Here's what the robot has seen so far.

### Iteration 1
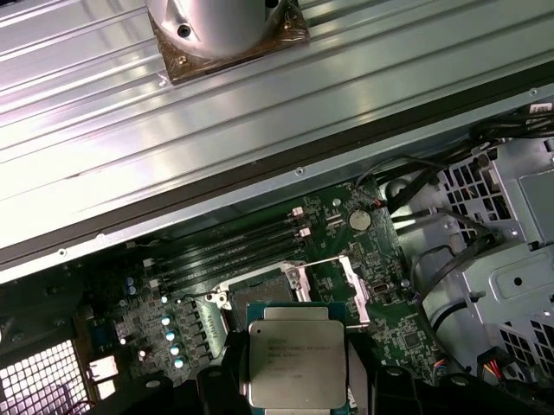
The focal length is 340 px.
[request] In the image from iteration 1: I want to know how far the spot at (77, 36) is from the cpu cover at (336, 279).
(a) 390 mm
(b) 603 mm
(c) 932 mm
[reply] (a) 390 mm
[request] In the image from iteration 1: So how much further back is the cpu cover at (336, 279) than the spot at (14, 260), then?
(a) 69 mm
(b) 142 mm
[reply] (b) 142 mm

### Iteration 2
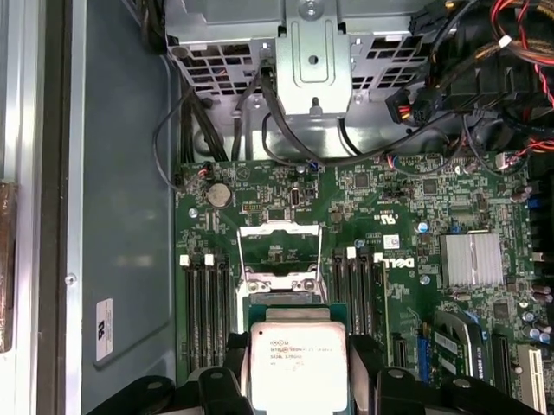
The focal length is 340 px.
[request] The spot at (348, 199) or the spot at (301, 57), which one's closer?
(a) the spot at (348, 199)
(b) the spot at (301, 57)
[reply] (b) the spot at (301, 57)
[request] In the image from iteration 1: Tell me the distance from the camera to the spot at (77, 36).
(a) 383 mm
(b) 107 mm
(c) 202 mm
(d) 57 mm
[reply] (a) 383 mm

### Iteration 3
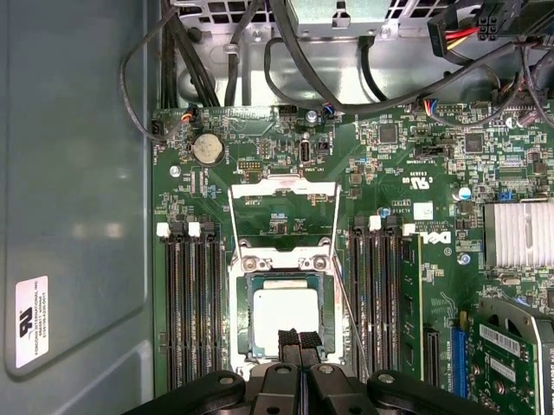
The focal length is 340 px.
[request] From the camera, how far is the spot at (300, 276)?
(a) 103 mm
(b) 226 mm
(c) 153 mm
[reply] (b) 226 mm
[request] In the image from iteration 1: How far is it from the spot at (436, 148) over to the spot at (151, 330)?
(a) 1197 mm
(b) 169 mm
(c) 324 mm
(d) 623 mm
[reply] (c) 324 mm

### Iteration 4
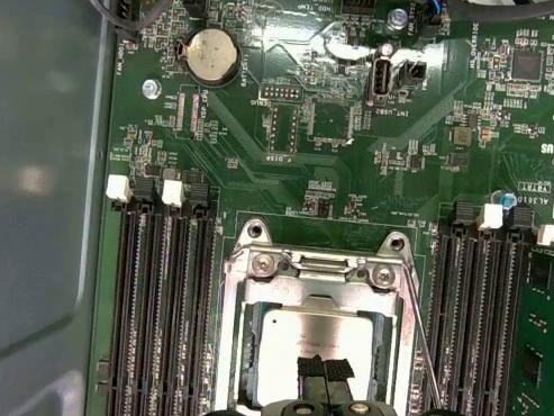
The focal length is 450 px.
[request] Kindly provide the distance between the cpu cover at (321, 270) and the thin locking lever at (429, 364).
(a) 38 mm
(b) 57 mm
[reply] (b) 57 mm
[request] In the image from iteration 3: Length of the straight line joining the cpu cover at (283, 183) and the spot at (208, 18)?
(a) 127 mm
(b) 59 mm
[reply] (a) 127 mm
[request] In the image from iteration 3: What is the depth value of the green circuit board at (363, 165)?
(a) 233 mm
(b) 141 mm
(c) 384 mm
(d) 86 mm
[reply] (a) 233 mm
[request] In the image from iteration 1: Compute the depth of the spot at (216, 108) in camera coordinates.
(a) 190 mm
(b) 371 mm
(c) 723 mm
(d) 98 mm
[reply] (b) 371 mm
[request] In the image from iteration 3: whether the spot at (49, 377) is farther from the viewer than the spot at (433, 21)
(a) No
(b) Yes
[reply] (a) No
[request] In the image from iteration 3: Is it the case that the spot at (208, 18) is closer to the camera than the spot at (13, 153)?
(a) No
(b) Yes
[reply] (a) No
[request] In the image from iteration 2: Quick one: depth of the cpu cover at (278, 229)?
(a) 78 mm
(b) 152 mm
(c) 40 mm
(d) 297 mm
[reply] (d) 297 mm
